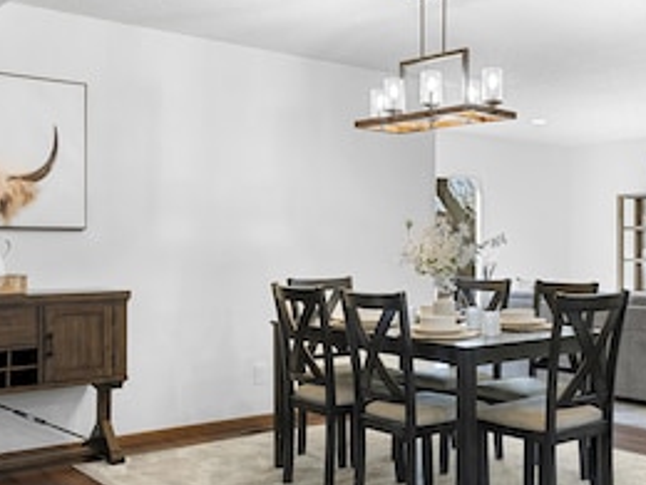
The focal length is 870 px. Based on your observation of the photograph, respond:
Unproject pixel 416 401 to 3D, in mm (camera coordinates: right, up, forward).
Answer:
(418, -703, 3837)

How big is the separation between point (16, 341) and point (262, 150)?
207 cm

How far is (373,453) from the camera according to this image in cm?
499

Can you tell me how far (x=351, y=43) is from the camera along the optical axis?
5.77 m

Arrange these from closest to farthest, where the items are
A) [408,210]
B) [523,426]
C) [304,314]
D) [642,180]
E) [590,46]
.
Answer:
[523,426] < [304,314] < [590,46] < [408,210] < [642,180]

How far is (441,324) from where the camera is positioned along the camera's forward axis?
4.08 metres

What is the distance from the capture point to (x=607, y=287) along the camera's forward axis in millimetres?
10570

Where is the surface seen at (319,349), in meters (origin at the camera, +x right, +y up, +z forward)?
(0.00, -0.66, 5.46)

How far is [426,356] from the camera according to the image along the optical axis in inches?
149

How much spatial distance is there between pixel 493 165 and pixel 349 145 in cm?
422

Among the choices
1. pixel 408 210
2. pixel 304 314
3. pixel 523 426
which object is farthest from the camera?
pixel 408 210

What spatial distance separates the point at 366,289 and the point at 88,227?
1.99 meters

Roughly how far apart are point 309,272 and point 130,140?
1513 mm

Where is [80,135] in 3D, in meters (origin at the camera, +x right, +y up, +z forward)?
(-1.37, 0.63, 5.49)

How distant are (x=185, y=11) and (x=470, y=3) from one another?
1.66 metres

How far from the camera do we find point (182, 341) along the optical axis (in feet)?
19.2

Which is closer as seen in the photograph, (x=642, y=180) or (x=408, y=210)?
(x=408, y=210)

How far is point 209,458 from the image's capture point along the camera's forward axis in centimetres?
510

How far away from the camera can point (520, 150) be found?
10577mm

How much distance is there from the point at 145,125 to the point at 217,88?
555mm

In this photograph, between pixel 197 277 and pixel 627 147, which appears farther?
pixel 627 147

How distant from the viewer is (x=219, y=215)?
5977mm
